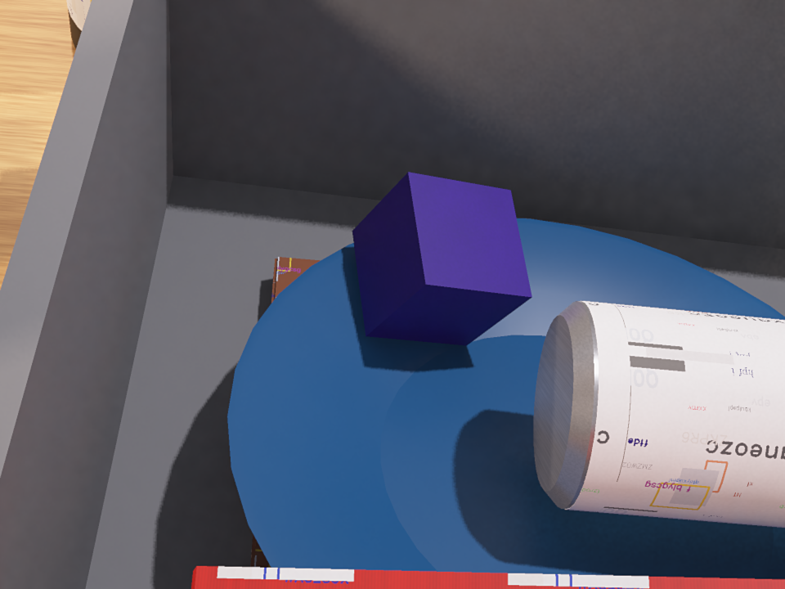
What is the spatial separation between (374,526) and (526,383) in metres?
0.078

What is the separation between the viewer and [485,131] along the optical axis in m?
0.373

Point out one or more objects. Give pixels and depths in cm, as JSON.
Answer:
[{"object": "block", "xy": [439, 261], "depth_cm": 30.6}]

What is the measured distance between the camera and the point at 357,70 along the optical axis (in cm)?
35.4

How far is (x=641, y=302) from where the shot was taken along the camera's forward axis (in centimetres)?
36.4

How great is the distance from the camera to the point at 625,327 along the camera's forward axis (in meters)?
0.268

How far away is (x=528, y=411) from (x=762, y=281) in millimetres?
129

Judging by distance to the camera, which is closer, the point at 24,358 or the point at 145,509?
the point at 24,358

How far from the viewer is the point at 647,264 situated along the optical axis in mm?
372

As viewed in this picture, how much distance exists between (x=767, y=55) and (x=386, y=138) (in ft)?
0.411

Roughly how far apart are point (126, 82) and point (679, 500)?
17.0cm

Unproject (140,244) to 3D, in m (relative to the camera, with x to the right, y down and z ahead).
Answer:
(-0.076, -0.015, 0.332)

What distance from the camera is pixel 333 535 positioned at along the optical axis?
0.270 m

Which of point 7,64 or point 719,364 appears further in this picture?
point 7,64

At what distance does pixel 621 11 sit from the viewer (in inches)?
13.05

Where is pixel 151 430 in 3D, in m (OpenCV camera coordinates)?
(-0.073, 0.041, 0.333)

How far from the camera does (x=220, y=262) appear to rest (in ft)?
1.231

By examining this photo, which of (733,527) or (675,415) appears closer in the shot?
(675,415)
